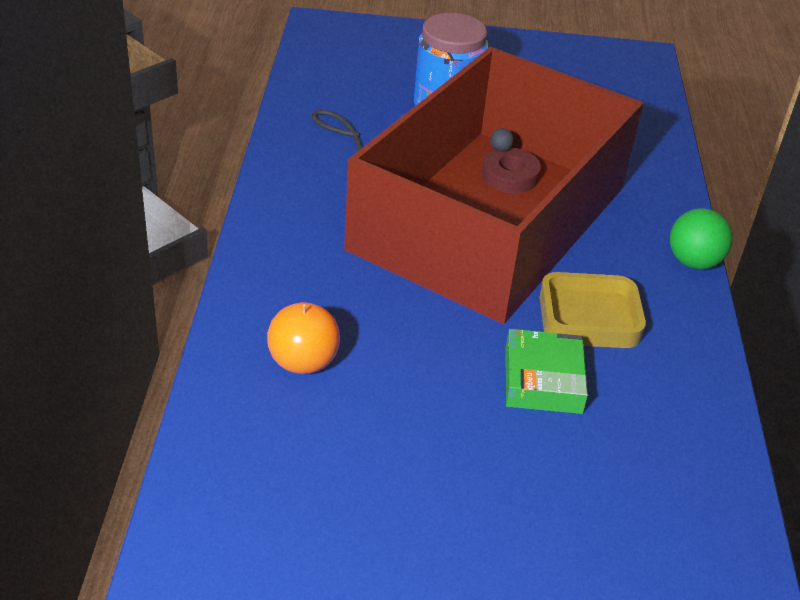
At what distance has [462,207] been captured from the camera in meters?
1.094

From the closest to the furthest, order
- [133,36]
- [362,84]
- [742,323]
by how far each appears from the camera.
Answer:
[362,84]
[742,323]
[133,36]

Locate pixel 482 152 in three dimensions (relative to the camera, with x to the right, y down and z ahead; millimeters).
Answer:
(102, -182, 1378)

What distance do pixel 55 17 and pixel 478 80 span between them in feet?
1.729

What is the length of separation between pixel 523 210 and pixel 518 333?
0.238 m

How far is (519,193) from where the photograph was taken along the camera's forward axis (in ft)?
4.327

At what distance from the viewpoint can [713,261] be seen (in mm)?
1206

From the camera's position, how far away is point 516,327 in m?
1.148

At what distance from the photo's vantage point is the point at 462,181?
1.329 metres

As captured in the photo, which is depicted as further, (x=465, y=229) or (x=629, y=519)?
(x=465, y=229)

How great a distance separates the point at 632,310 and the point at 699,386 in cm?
11.1

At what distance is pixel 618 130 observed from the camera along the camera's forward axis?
1223 millimetres

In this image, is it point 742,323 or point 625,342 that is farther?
point 742,323

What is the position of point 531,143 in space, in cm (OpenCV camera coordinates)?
(16.2, -19.3, 137.5)

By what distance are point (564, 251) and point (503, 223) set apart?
0.177 m

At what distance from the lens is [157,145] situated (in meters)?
2.672

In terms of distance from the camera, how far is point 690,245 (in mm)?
1200
